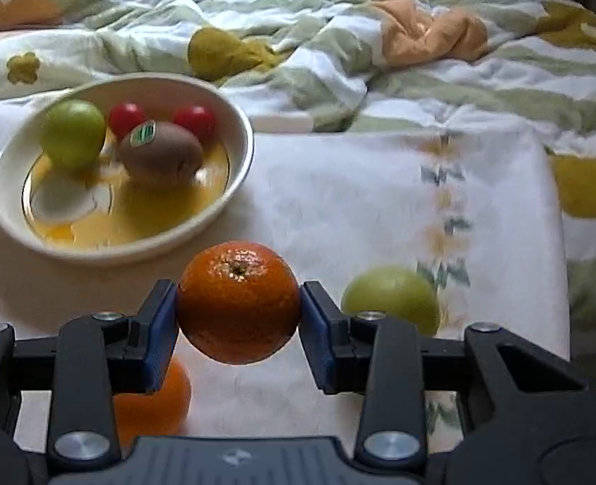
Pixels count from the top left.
Give me the range from the camera to the spot at pixel x=261, y=44. [centimeters]
approx. 85.0 cm

Depth to the spot at pixel x=160, y=142, please. [centimeters]
approx. 34.0 cm

Not the pixel distance, the real one: how far is the spot at pixel x=160, y=142 from the spot at pixel x=464, y=119? [centimeters]
approx. 53.7 cm

Can you tell how far the spot at pixel x=80, y=484 is from the camera? [centimeters]
approx. 5.1 cm

